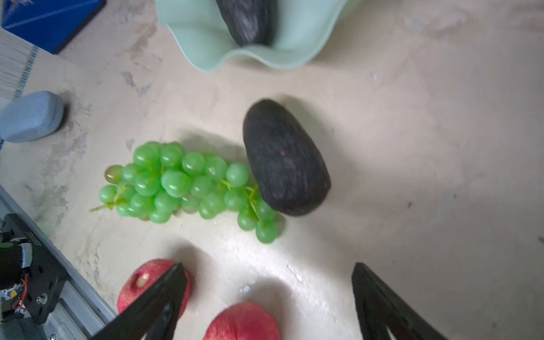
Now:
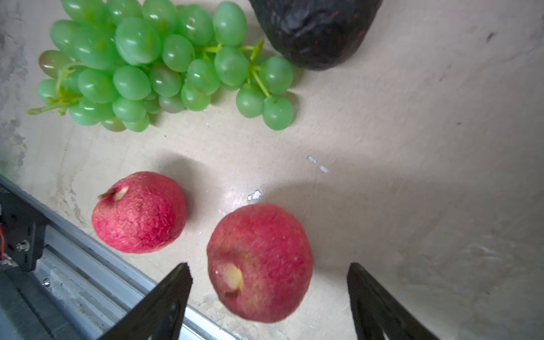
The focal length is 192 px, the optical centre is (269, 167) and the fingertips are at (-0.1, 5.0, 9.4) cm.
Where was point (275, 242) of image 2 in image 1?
out of view
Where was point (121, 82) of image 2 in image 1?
[159, 202]
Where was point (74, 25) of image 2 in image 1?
[138, 171]
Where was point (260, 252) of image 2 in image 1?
out of view
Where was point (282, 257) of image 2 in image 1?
out of view
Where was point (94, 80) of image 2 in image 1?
[142, 202]
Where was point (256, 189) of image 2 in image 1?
[247, 283]
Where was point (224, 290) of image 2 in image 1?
out of view
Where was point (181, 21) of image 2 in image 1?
[206, 167]
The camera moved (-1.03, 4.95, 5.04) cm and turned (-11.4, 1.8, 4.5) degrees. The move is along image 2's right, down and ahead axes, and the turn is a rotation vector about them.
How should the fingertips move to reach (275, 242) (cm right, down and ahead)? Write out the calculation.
Same point in image 1: out of view, so can't triangulate
Depth by eye ≈ 9.1 cm
Right of the camera ≈ 0.3 cm
Down from the camera ≈ 3.3 cm
From the fingertips = (right, down, depth) − fingertips = (0.3, 3.3, 9.1) − (-0.1, 5.0, 9.4) = (0.4, -1.7, -0.3) cm
Between the fingers? maybe
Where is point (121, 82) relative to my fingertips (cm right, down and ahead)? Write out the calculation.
Same point in image 1: (159, 202)
Lens distortion: small
Without the rotation = (159, 202) rotated by (11.4, -1.8, -4.5) degrees = (155, 172)
Disparity in y = 172 − 82 = 90 px
Pixels from centre = 172 − 167 = 5 px
Depth = (focal length × move down − pixels from centre × move ahead) / disparity = (192 × 4.95 − 5 × 5.04) / 90 = (950.4 − 25.2) / 90 = 925.2 / 90 = 10.3 cm
Right of the camera ≈ -8.0 cm
Down from the camera ≈ -4.3 cm
From the fingertips = (right, down, depth) − fingertips = (-8.0, -4.3, 10.3) − (-0.1, 5.0, 9.4) = (-7.9, -9.3, 0.9) cm
Between the fingers? no
